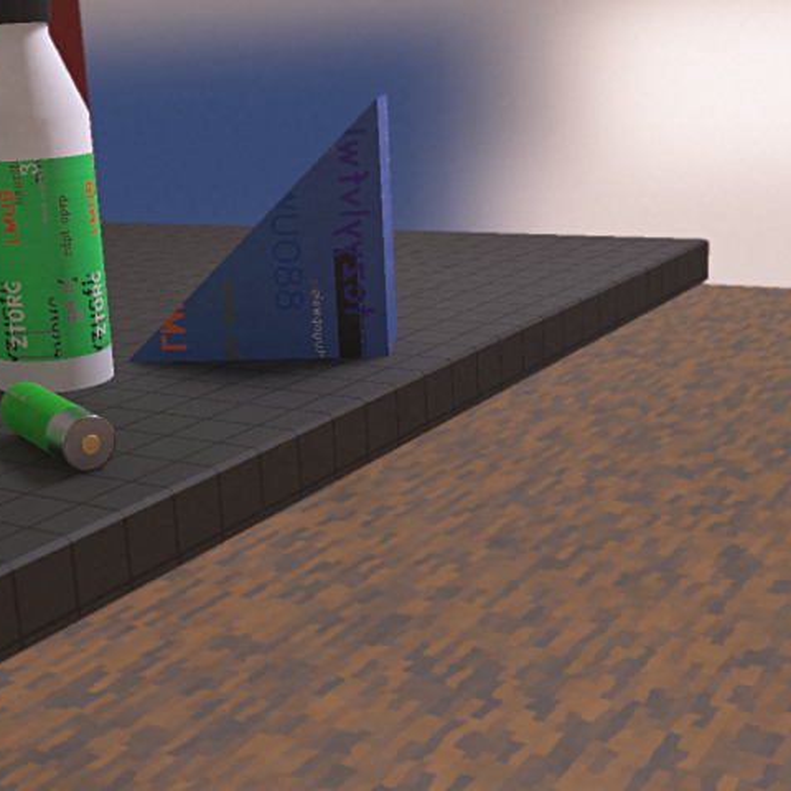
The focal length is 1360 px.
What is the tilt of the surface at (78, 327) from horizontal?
90 deg
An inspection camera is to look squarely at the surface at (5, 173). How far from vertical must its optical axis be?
90 deg
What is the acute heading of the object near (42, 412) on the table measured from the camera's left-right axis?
55 deg
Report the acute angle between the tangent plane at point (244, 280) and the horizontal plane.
90 deg
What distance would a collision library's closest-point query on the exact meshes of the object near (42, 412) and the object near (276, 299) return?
0.11 meters
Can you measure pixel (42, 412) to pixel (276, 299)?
0.17 meters
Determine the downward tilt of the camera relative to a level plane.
15 deg
